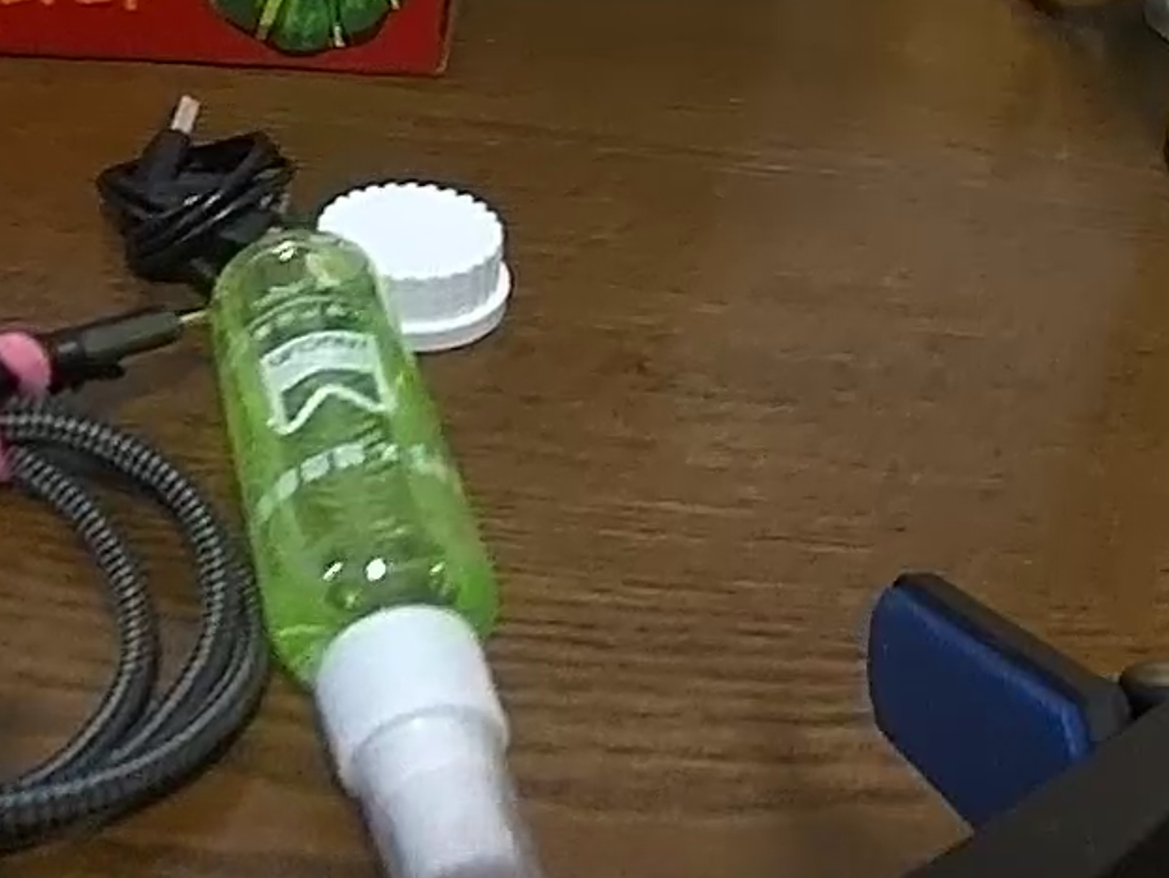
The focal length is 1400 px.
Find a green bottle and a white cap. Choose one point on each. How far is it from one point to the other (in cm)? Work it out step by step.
Green bottle: at (378, 589), depth ~ 17.8 cm
White cap: at (410, 707), depth ~ 16.3 cm
Difference across the image ~ 1.2 cm
Depth difference = 17.8 - 16.3 = 1.5 cm
Straight-line distance = sqrt(difference across the image**2 + depth difference**2) = sqrt(1.2**2 + 1.5**2) = 1.9 cm
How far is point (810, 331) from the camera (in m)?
0.286
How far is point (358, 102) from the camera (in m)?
0.365
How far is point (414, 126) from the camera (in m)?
0.355
